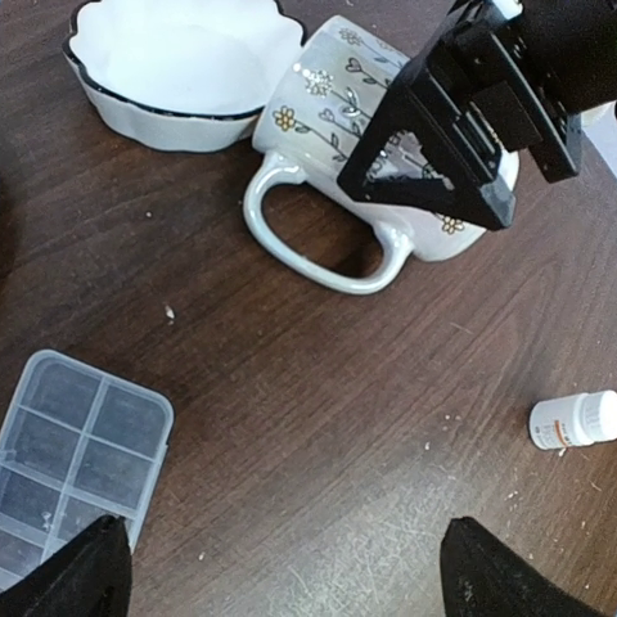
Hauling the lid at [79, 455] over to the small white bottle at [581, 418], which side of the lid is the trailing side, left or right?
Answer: left
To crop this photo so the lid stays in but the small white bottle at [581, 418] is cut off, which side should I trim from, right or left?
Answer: right
